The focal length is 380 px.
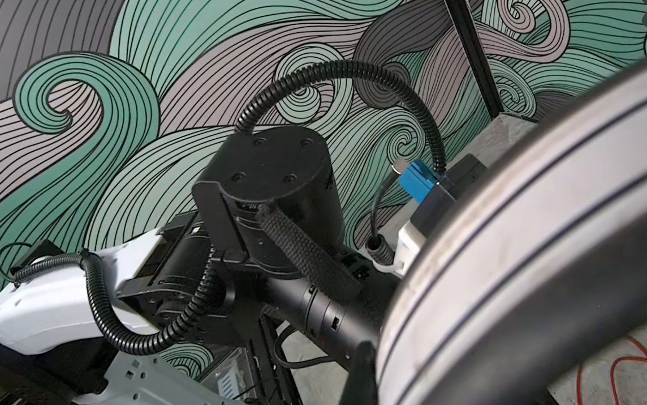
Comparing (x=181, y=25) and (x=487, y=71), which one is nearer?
(x=181, y=25)

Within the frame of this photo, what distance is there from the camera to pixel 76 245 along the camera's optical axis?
746 mm

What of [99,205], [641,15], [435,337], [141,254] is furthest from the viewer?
[99,205]

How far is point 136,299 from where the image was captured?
0.281 m

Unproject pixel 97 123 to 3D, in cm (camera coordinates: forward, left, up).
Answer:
(67.9, 35.7, 12.5)

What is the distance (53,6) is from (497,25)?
0.783m

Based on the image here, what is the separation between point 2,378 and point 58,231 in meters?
0.380

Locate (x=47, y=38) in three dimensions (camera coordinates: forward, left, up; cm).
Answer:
(61.2, 39.9, 23.0)

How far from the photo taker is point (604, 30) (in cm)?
53.7

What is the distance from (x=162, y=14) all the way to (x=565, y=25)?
69.5 centimetres

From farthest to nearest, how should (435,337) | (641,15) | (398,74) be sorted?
(398,74) > (641,15) > (435,337)

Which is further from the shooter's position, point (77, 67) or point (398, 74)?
point (398, 74)

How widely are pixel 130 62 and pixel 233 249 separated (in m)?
0.550

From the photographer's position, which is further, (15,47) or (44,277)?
(15,47)

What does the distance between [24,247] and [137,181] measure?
182 millimetres

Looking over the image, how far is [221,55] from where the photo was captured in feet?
2.275

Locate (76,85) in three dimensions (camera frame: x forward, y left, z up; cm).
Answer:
(64.8, 37.5, 17.6)

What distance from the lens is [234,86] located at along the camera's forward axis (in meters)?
0.724

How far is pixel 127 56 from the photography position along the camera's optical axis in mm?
651

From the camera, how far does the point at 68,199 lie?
2.337 feet

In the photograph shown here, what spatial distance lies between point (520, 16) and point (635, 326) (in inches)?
31.47

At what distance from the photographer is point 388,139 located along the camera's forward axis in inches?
34.50

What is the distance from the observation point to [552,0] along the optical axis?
1.915 ft
